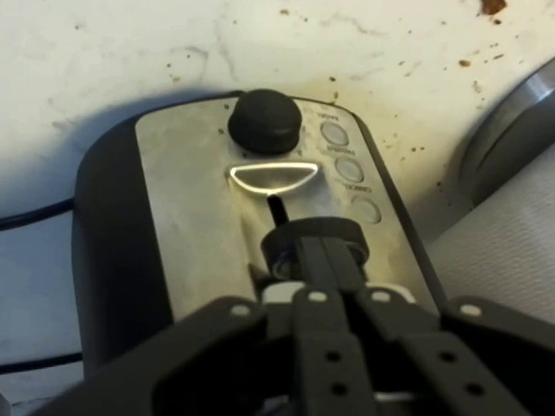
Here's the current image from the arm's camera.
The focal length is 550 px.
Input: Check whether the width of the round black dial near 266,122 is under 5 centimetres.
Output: yes
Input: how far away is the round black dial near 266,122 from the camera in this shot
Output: It's about 21.4 centimetres away.
